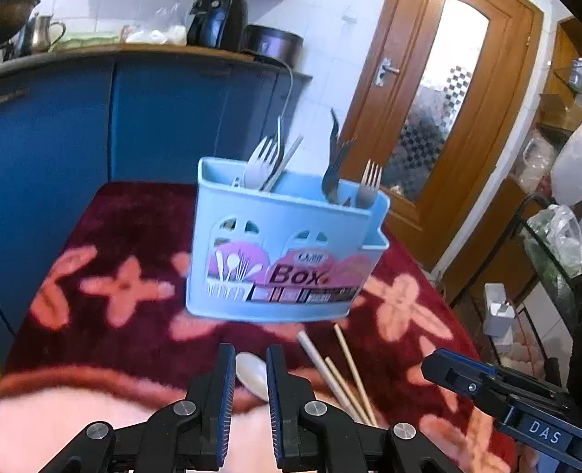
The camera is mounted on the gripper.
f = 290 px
Compared with the spot at (352, 107), is the blue caddy at (281, 248) closer to the camera?
Options: Yes | No
=> Yes
The blue caddy at (281, 248) and the spot at (115, 117): distance?
Options: 55 cm | 38 cm | 79 cm | 27 cm
=> 55 cm
Figure out the depth difference between the spot at (95, 90) and the closer spot at (273, 373)
Options: 34 cm | 22 cm
=> 34 cm
Identify the one closer to the camera: the spot at (86, 90) or the spot at (476, 174).
Options: the spot at (86, 90) | the spot at (476, 174)
=> the spot at (86, 90)
From the viewpoint of this shot, is the spot at (42, 180) under 30 cm away?
Options: Yes | No
=> No
Tell me the distance from the camera to the spot at (115, 117).
Options: 24 cm | 52 cm | 114 cm
=> 52 cm
